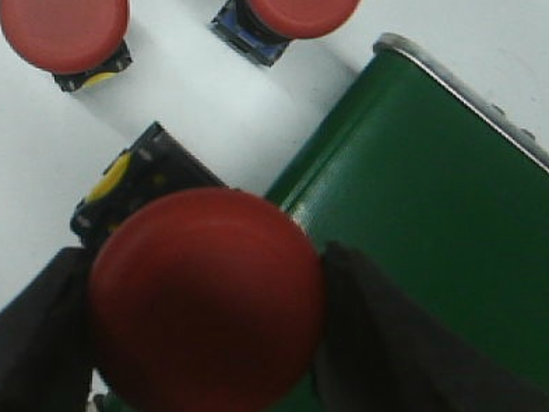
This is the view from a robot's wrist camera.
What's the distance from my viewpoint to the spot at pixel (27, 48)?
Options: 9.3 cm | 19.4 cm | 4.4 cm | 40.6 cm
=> 19.4 cm
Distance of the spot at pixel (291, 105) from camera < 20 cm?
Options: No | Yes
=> No
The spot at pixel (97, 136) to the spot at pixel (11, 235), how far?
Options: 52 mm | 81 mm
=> 52 mm
